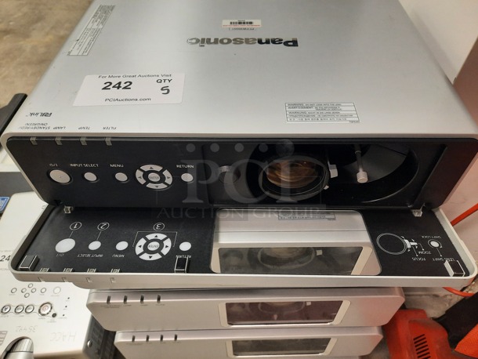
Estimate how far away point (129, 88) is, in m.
0.343
